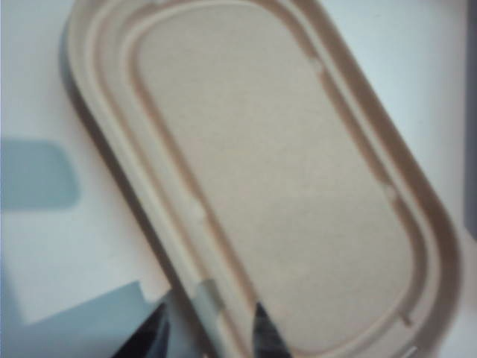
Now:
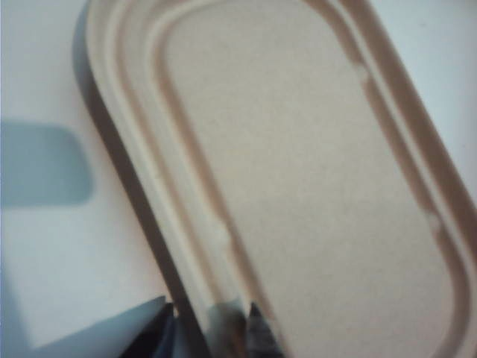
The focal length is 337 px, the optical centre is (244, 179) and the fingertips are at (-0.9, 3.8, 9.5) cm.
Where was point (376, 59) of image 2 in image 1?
[329, 52]
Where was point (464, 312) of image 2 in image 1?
[422, 269]
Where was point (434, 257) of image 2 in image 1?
[392, 224]
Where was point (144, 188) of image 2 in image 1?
[127, 174]
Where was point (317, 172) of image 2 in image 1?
[281, 152]
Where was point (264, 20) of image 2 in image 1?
[223, 25]
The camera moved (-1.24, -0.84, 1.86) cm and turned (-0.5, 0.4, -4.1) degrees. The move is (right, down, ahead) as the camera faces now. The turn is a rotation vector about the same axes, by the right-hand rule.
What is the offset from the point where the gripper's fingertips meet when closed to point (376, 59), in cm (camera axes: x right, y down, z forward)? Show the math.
Same point in image 1: (329, 52)
Lens distortion: small
With the camera's turn undone = (329, 52) rotated by (0.5, -0.4, 4.1) degrees = (336, 55)
Parallax in x = 336 − 376 = -40 px
Pixels from centre = 336 − 244 = 92 px
Depth = (focal length × move right − pixels from centre × move ahead) ÷ parallax = (337 × (-1.24) − 92 × 1.86) ÷ (-40) = (-417.88 − 171.12) ÷ (-40) = -589 ÷ (-40) = 14.7 cm
Right of the camera = (x − centre x) × depth ÷ focal length = (376 − 244) × 14.7 ÷ 337 = 5.8 cm
Down from the camera = (y − centre y) × depth ÷ focal length = (59 − 179) × 14.7 ÷ 337 = -5.2 cm
Offset = (right, down, depth) − fingertips = (5.8, -5.2, 14.7) − (-0.9, 3.8, 9.5) = (6.7, -9.0, 5.2) cm
Is that point where the fingertips would close? no
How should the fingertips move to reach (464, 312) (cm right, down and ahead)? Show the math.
Same point in image 1: (422, 269)
Lens distortion: small
With the camera's turn undone = (422, 269) rotated by (0.5, -0.4, 4.1) degrees = (412, 278)
Parallax in x = 412 − 464 = -52 px
Pixels from centre = 412 − 244 = 168 px
Depth = (focal length × move right − pixels from centre × move ahead) ÷ parallax = (337 × (-1.24) − 168 × 1.86) ÷ (-52) = (-417.88 − 312.48) ÷ (-52) = -730.36 ÷ (-52) = 14.0 cm
Right of the camera = (x − centre x) × depth ÷ focal length = (464 − 244) × 14.0 ÷ 337 = 9.1 cm
Down from the camera = (y − centre y) × depth ÷ focal length = (312 − 179) × 14.0 ÷ 337 = 5.5 cm
Offset = (right, down, depth) − fingertips = (9.1, 5.5, 14.0) − (-0.9, 3.8, 9.5) = (10.0, 1.7, 4.5) cm
Is that point where the fingertips would close? no
